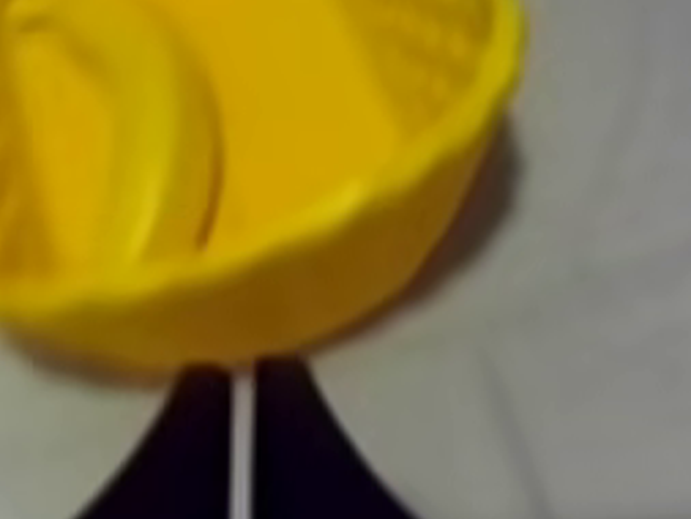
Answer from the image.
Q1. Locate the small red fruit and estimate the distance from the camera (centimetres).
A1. I can't find the small red fruit in this picture.

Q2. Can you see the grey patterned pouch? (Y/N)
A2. N.

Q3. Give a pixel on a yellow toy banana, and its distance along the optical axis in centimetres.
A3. (148, 135), 35.2 centimeters

